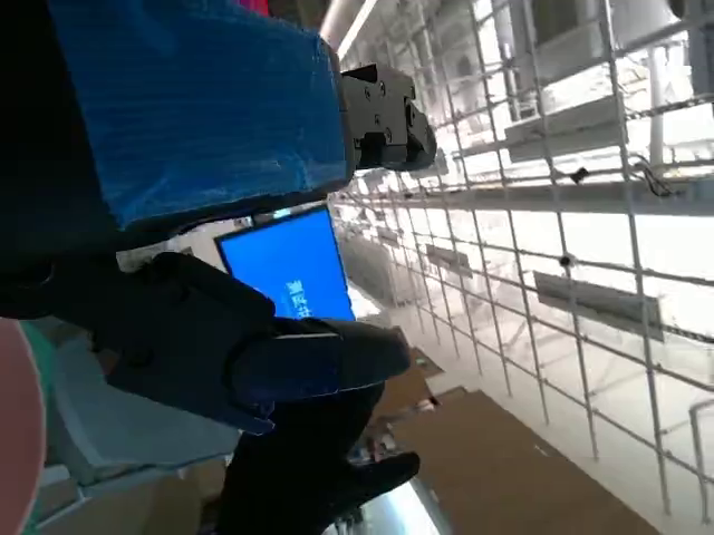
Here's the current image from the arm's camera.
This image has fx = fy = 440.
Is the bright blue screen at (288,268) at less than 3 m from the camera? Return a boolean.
true
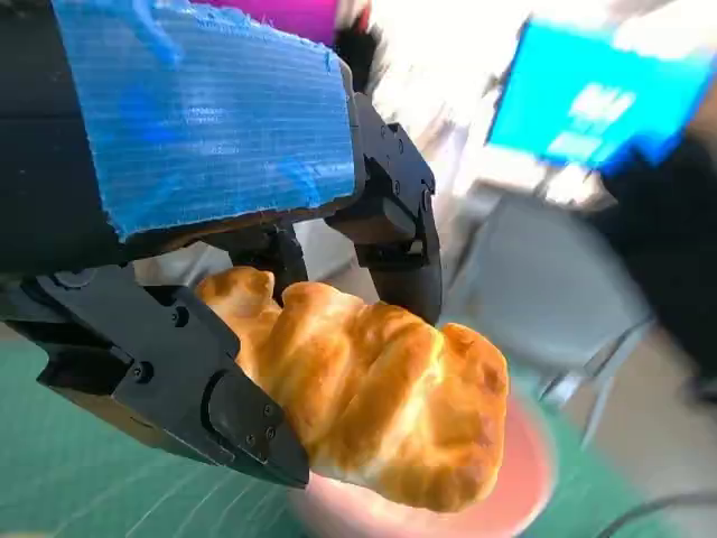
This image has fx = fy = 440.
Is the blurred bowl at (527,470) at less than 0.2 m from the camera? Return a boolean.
false
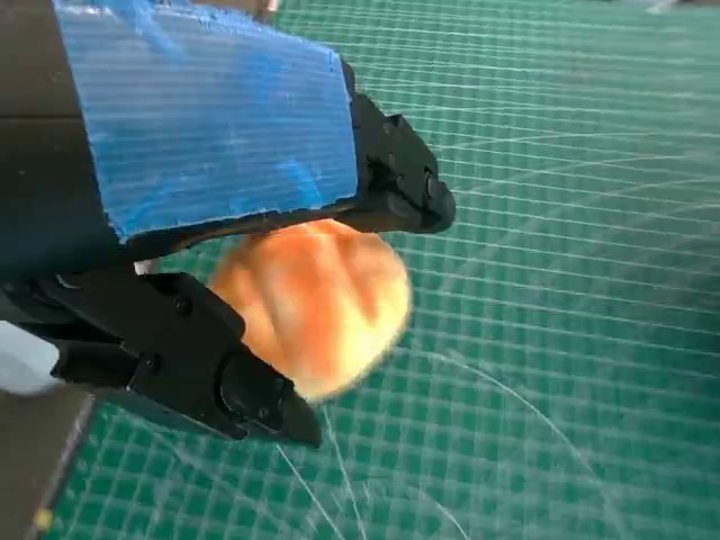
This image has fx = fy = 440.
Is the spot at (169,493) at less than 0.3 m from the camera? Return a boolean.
true
